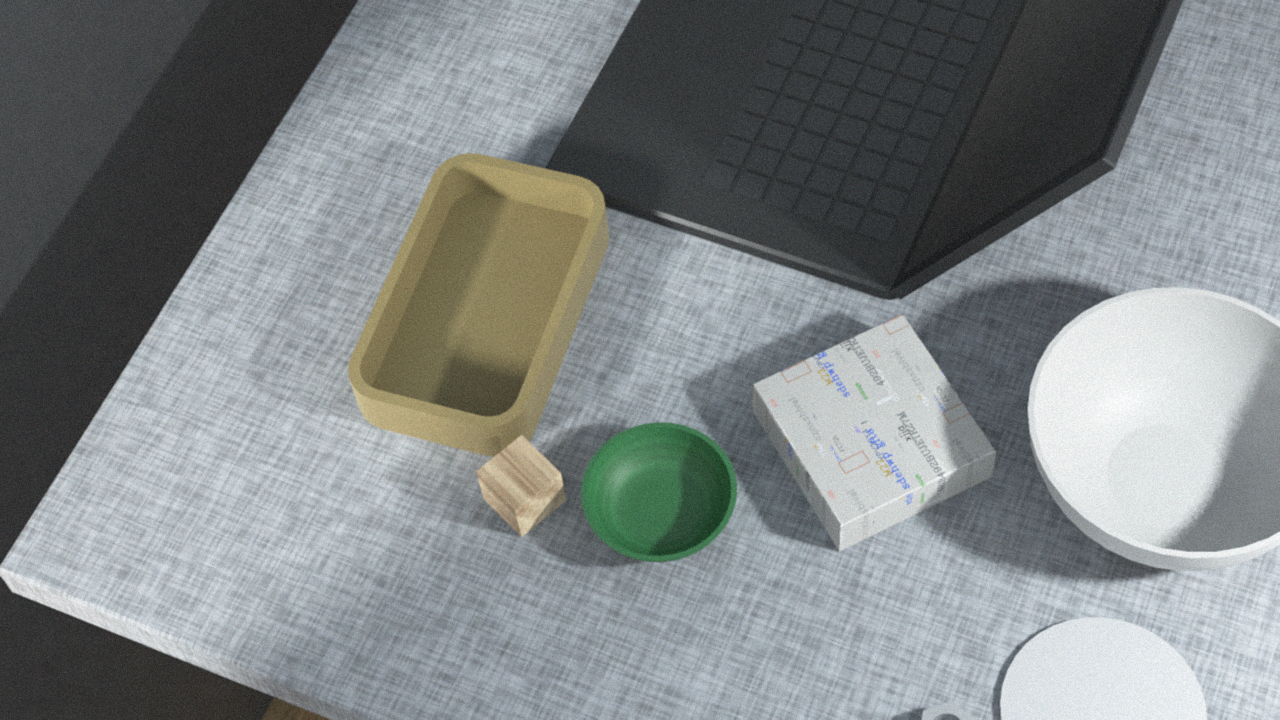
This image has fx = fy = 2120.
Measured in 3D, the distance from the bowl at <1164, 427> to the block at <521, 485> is 33.7 centimetres.
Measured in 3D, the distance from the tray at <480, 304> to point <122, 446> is 20.9 centimetres.
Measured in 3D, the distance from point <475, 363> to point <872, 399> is 21.9 centimetres.
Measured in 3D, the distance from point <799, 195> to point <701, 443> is 17.1 centimetres.
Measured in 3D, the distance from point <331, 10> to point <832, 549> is 66.6 centimetres.
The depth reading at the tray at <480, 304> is 117.9 centimetres.
